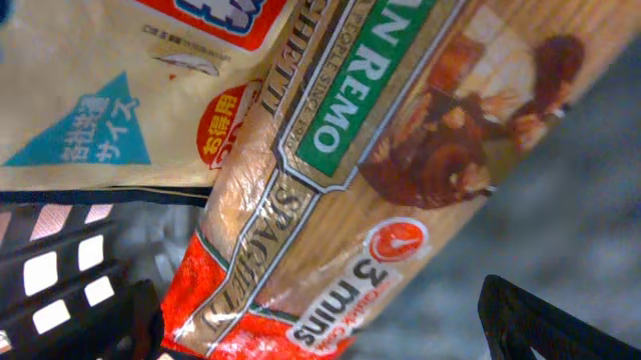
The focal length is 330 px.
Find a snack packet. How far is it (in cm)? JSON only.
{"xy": [419, 89], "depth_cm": 8.7}
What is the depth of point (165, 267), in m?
0.192
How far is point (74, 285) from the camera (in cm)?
16.3
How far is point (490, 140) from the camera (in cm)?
9.2
